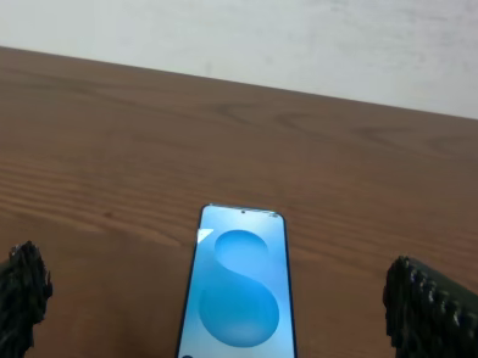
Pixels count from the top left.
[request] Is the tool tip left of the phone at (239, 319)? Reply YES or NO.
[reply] YES
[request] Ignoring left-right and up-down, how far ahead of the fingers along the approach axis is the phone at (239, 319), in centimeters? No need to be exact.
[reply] 11 cm
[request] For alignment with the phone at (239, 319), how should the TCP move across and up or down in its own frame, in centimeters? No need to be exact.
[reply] 2 cm to the right and 15 cm down
